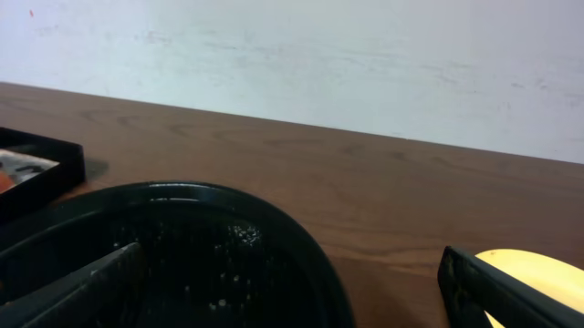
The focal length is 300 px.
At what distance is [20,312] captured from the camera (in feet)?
0.185

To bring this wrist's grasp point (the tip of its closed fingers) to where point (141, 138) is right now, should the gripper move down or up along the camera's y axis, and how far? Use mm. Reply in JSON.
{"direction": "up", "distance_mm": 76}

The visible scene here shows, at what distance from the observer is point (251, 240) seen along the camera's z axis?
0.320m

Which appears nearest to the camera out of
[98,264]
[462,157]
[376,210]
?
[98,264]

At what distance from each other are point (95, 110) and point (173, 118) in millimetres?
164

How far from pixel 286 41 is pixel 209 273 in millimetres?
424

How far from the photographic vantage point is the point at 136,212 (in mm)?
342

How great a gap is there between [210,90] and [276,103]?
0.142 meters

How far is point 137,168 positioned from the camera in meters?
0.430

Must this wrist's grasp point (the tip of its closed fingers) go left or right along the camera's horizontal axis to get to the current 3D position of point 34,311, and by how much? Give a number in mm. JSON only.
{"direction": "left", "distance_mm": 49}

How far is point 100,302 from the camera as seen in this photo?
0.075 metres

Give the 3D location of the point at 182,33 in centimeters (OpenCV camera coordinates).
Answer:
(-20.6, -24.9, 56.6)

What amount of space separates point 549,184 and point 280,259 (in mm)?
477

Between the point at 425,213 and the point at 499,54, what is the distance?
1.052ft

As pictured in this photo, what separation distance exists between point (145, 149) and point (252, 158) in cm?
17.4

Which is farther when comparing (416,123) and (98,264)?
(416,123)

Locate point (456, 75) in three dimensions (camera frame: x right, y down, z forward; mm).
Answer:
(295, -155, 518)

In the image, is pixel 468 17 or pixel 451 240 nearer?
pixel 451 240

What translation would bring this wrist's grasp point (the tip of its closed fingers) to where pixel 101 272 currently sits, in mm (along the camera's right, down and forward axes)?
(-48, -7, -20)

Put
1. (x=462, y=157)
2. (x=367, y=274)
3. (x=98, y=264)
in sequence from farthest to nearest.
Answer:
(x=462, y=157) > (x=367, y=274) > (x=98, y=264)

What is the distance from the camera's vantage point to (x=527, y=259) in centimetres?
29.2

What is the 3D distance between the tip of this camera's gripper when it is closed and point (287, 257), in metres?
0.218

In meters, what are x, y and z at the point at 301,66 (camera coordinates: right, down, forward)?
(0.023, -0.182, 0.556)

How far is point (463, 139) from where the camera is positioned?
22.49 inches

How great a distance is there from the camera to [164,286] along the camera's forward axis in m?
0.265

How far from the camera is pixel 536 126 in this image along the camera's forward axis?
0.537 metres

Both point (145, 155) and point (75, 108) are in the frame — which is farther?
point (75, 108)
